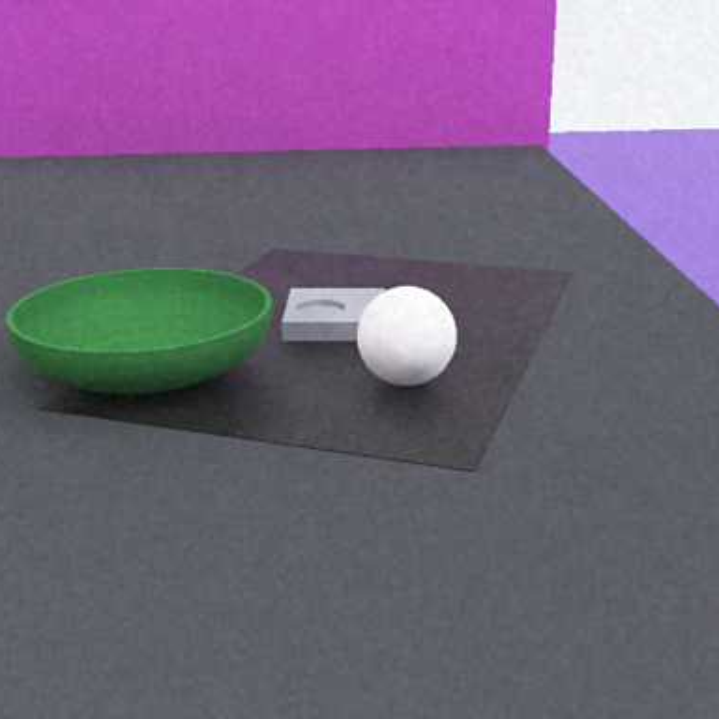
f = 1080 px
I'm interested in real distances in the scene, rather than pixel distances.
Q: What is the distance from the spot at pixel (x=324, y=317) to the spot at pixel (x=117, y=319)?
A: 0.16 metres
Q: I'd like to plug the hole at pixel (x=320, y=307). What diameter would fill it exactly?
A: 0.04 metres
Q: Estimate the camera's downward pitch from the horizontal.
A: 21°
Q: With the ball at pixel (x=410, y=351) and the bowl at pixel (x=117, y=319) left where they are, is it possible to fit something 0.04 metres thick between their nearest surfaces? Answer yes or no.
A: yes
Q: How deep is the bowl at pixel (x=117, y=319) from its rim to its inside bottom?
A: 0.04 metres
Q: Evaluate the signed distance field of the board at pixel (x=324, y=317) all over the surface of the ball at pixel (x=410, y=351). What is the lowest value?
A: 0.05 metres
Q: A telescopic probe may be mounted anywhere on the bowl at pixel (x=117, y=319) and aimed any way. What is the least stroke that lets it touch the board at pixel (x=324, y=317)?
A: 0.03 metres
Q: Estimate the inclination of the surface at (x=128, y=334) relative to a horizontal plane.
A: 25°
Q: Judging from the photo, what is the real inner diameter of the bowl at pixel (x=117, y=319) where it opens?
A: 0.17 metres
